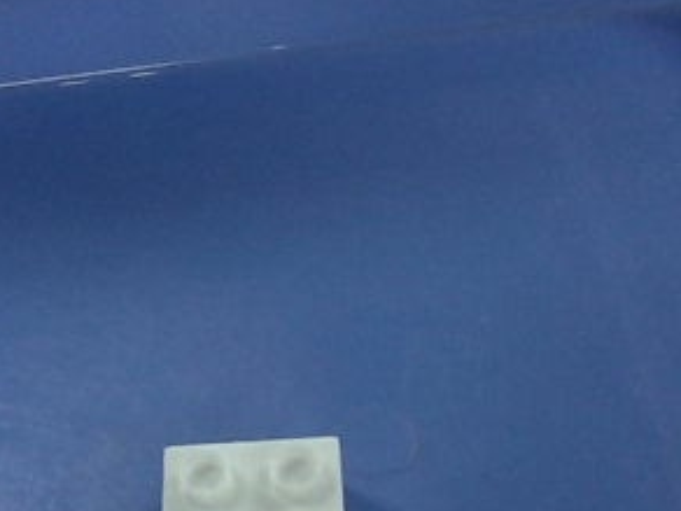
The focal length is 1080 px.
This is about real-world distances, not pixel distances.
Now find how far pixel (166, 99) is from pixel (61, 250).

Close to 52 mm.

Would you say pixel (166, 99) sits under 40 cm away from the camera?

yes

